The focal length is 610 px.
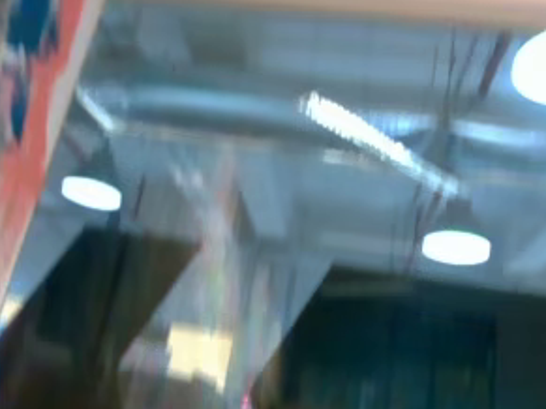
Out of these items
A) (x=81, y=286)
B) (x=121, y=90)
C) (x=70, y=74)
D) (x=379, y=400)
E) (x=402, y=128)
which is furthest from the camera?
(x=121, y=90)

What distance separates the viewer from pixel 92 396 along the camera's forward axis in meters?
0.94

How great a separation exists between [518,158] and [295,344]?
7.177 feet

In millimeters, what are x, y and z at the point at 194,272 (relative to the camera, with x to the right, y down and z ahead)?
(-131, 112, 1018)

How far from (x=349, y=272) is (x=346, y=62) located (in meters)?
1.82

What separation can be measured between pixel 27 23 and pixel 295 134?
2.15 meters

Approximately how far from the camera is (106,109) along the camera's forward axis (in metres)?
3.23

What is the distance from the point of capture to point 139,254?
103.3 cm

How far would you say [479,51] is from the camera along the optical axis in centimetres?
247.0

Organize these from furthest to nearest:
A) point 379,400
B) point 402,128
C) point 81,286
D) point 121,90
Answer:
point 121,90 > point 402,128 > point 81,286 > point 379,400

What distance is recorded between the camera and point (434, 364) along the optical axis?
95.3 cm

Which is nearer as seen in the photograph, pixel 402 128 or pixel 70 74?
pixel 70 74

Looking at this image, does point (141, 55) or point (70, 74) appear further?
point (141, 55)

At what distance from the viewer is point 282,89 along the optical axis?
9.404ft

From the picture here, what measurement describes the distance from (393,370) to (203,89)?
225.6 cm

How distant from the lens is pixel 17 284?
1.01 meters

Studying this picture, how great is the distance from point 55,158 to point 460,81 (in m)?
1.97

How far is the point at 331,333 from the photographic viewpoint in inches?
38.36

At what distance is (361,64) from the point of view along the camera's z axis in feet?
8.69

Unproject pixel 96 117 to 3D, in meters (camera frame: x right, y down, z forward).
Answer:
(-0.953, -0.473, 3.264)

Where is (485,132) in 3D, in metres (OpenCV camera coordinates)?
(0.961, -0.330, 2.755)

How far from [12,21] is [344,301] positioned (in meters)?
0.68

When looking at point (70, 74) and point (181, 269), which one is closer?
point (181, 269)
